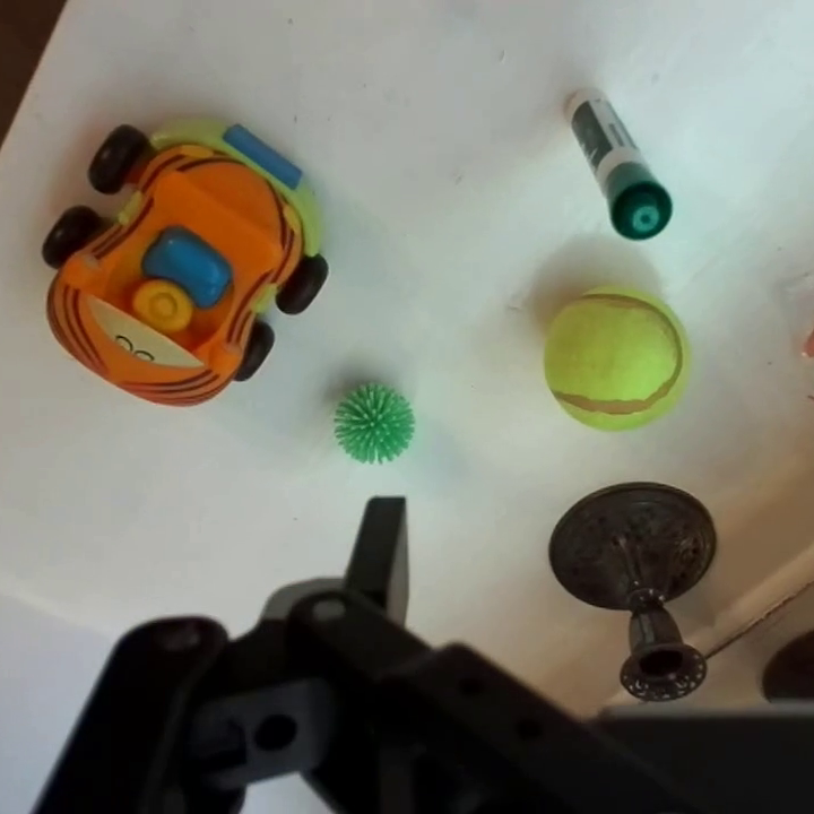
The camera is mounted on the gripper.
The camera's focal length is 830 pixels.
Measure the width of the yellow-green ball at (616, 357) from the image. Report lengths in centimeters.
I'd estimate 6.0 centimeters.
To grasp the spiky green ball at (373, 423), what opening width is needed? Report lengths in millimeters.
Close to 38 millimeters.
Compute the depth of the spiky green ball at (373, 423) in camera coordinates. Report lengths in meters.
Depth: 0.385 meters.
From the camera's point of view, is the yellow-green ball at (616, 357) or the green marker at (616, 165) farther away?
The yellow-green ball is more distant.
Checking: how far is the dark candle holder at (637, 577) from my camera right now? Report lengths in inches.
That's 17.4 inches.
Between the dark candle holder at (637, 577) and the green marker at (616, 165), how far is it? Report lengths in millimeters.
My estimate is 253 millimeters.
